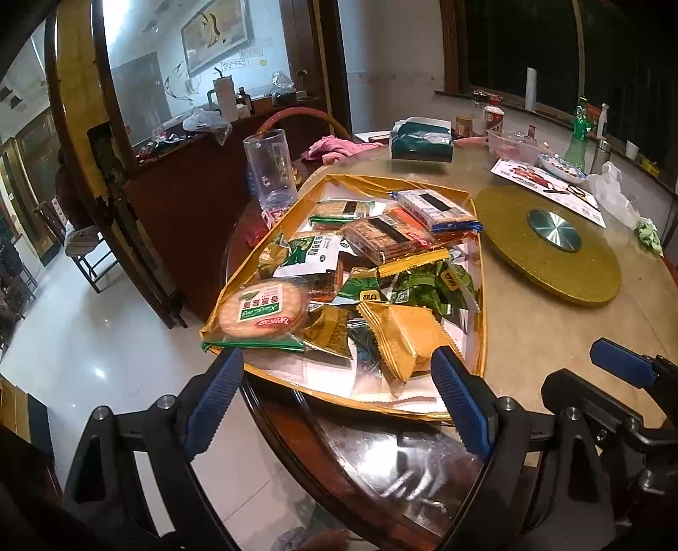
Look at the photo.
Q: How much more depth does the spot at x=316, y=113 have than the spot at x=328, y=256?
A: Around 1077 mm.
